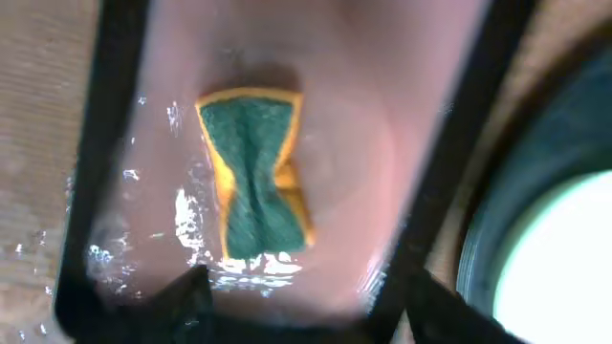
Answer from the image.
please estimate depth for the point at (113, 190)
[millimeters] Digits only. 171
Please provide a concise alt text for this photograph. A small green and yellow-orange item lies on a wet, pinkish surface with dark raised edges, beside a dark round object with a white centre.
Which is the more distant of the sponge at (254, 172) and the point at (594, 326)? point at (594, 326)
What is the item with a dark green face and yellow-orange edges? It appears to be a sponge with a green scouring side, narrowed at the middle.
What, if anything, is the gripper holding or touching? Nothing that can be seen.
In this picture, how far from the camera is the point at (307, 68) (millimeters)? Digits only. 171
